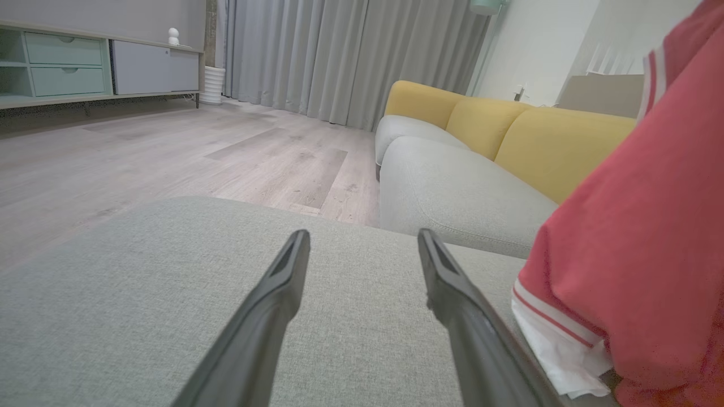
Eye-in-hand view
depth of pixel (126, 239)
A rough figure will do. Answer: About 28 centimetres
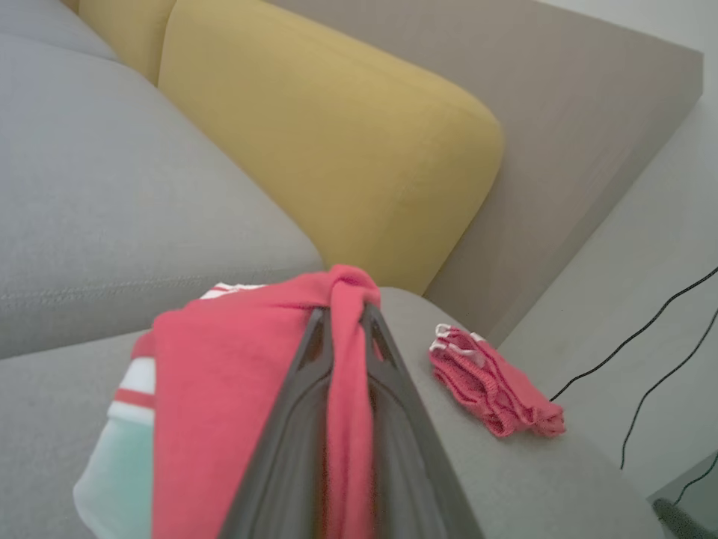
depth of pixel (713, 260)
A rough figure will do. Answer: About 69 centimetres
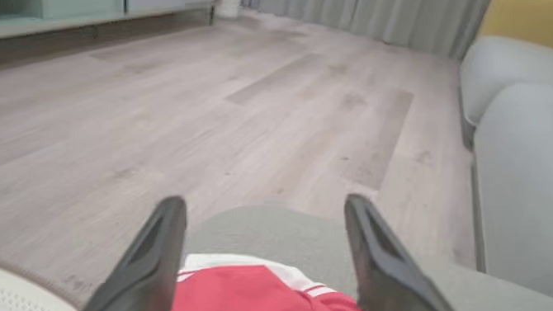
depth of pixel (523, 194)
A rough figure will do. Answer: About 82 centimetres
